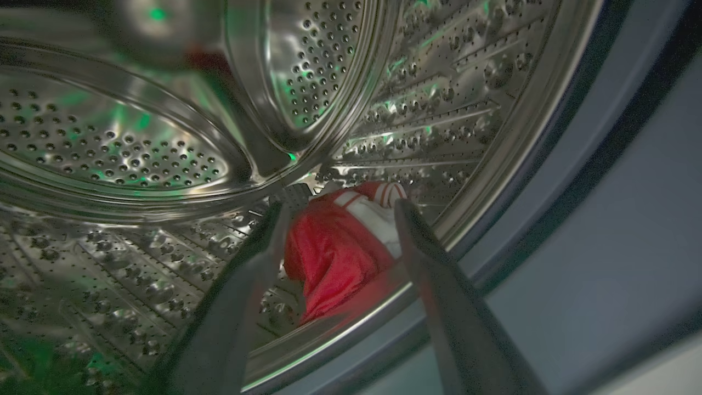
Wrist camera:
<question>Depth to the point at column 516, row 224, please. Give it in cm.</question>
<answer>~14.6 centimeters.</answer>
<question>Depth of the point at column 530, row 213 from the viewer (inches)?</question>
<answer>~5.5 inches.</answer>
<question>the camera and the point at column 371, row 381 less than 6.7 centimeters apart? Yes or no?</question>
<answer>No.</answer>
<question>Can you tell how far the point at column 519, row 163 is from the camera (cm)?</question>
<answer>~14.6 centimeters.</answer>
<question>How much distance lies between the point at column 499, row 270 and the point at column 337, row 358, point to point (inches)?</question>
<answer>~4.6 inches.</answer>
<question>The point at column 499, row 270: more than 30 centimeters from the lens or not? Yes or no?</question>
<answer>No.</answer>
